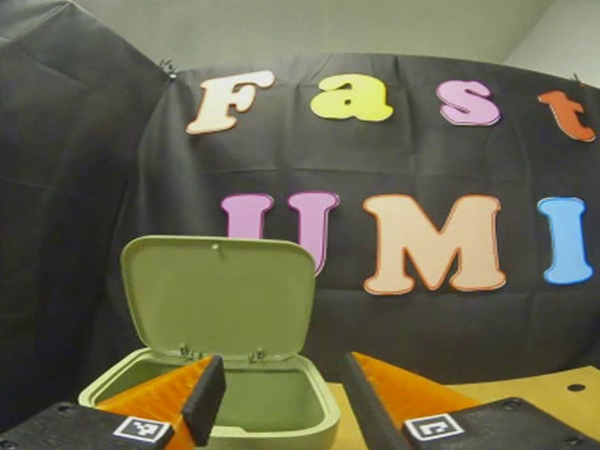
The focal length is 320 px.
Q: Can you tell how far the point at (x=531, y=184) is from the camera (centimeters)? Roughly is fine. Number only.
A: 65
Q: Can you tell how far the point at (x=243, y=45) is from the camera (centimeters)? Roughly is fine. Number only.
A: 119
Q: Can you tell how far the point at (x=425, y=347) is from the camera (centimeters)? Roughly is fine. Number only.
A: 66
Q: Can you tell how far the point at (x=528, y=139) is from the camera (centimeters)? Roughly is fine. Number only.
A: 70
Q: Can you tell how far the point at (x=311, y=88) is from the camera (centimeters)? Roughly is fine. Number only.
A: 91
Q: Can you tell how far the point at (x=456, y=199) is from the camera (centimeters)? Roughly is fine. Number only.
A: 69
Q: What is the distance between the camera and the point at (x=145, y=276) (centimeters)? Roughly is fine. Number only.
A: 31
